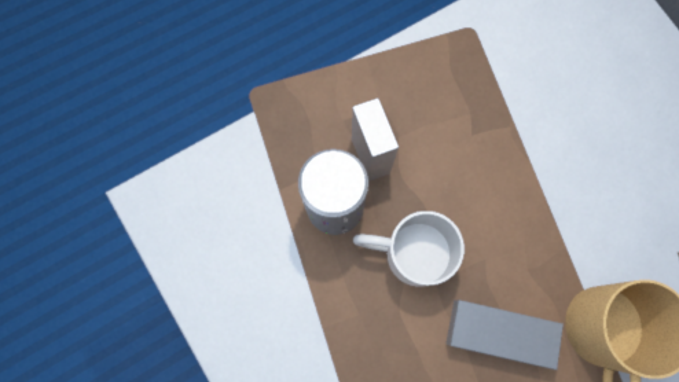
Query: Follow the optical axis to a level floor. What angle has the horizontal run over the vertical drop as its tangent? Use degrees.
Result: 13
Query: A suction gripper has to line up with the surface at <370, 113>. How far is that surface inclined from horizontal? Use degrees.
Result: 0
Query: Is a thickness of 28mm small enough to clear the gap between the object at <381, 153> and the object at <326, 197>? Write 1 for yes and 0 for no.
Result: 0
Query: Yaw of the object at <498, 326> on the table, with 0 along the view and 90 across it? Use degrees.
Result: 74
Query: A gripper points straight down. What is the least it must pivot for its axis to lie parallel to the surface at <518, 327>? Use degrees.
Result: 90
